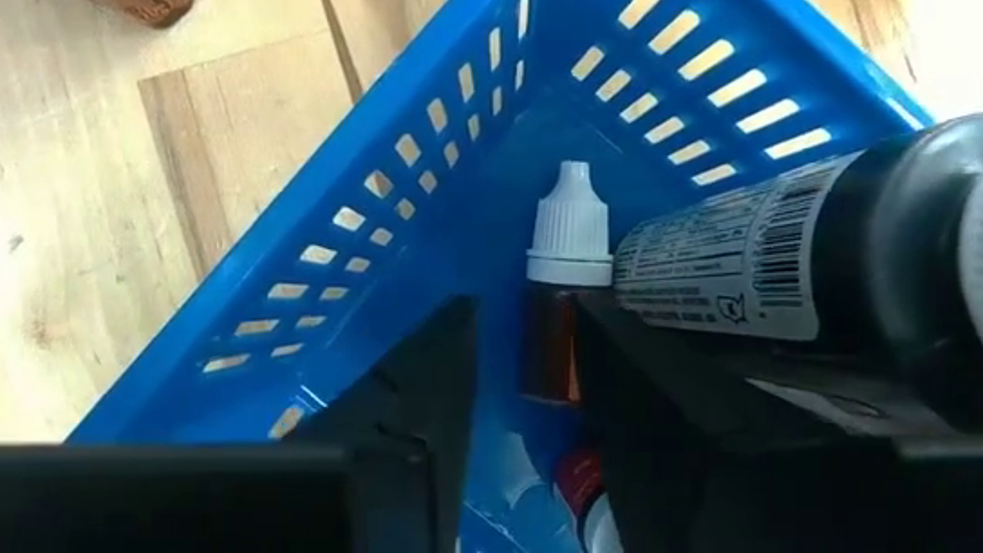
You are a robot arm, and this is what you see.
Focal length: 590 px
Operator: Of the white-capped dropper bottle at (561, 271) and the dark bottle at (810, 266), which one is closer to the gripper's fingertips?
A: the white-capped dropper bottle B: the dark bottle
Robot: A
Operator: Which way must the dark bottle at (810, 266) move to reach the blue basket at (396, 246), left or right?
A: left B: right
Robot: A
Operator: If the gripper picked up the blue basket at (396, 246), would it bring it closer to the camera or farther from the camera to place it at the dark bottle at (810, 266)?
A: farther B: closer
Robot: B
